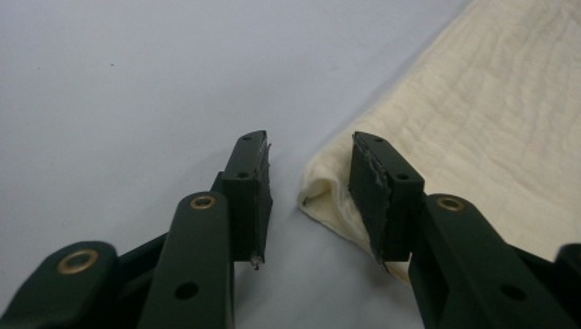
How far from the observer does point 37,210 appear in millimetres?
97

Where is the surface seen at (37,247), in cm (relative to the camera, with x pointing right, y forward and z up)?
(-7.8, 9.1, -2.6)

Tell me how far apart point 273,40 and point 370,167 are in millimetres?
94

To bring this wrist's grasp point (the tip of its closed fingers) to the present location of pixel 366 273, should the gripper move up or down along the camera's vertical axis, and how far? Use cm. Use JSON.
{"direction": "down", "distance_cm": 2.9}

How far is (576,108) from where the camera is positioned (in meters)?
0.140

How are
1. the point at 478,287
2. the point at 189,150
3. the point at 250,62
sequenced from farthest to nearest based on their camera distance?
the point at 250,62
the point at 189,150
the point at 478,287

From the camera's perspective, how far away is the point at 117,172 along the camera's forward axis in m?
0.106

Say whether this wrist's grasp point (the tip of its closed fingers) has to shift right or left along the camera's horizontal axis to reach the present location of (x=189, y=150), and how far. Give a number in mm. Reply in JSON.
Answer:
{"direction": "left", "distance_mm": 49}

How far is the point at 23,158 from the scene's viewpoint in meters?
0.105

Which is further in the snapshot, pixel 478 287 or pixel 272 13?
pixel 272 13

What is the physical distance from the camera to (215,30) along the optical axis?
0.481 ft

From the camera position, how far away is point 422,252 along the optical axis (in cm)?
7.0

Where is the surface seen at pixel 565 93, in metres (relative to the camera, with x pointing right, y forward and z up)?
(0.136, 0.145, 0.034)

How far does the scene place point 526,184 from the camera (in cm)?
10.4

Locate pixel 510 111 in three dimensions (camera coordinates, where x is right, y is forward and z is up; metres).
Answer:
(0.094, 0.125, 0.022)

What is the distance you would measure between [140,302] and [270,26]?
0.136 metres

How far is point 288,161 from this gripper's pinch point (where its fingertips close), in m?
0.014

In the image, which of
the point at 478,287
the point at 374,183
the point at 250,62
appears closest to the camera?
the point at 478,287

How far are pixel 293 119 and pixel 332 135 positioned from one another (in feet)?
0.056

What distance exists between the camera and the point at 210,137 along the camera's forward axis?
11.6 cm

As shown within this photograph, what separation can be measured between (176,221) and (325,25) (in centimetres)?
13.1

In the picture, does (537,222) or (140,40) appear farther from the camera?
(140,40)

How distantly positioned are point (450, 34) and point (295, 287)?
15.1 cm

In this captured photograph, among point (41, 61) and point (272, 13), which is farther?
point (272, 13)

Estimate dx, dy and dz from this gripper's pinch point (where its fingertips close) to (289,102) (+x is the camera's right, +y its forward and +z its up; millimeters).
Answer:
(-10, 16, 33)

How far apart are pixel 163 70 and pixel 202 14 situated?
0.139 feet

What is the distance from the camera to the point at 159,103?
0.401 feet
